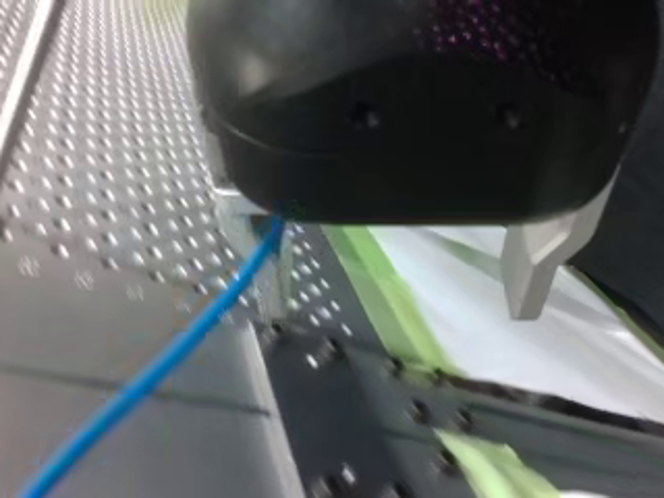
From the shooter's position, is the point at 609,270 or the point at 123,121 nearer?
the point at 123,121

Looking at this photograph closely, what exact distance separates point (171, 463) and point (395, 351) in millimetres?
163

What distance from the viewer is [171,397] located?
22.1cm

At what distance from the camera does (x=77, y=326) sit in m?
0.227

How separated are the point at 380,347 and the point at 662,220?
0.500 m

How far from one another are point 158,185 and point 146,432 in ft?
0.597

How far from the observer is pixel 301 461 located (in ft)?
0.724

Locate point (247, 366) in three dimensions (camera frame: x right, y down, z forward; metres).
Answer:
(-0.034, 0.048, 0.258)

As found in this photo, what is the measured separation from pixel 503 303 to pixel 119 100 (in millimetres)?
323

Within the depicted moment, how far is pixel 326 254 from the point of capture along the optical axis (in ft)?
1.306

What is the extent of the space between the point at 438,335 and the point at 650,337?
16.66 inches

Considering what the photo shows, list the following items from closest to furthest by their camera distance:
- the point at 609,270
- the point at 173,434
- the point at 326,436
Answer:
the point at 173,434
the point at 326,436
the point at 609,270

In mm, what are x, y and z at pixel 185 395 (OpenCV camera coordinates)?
(-52, 52, 226)

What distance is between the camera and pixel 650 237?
0.708 m

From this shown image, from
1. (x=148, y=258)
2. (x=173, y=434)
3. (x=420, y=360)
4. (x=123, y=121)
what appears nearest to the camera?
(x=173, y=434)

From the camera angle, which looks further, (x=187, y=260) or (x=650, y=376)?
(x=650, y=376)

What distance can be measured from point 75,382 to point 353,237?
266mm

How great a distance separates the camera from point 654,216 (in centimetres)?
70.1

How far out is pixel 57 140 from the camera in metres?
0.336

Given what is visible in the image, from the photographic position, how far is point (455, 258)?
1.777 feet

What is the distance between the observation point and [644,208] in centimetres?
71.7

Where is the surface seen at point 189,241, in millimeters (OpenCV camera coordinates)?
(-72, -4, 321)

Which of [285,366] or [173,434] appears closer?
[173,434]
